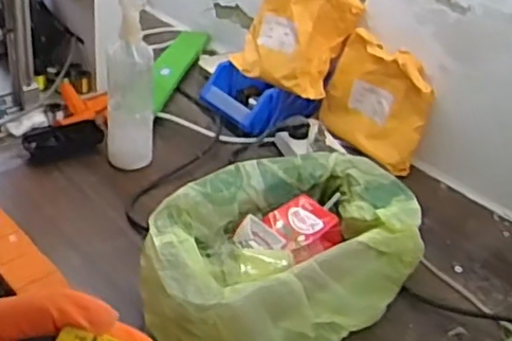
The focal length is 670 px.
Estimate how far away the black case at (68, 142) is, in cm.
97.2
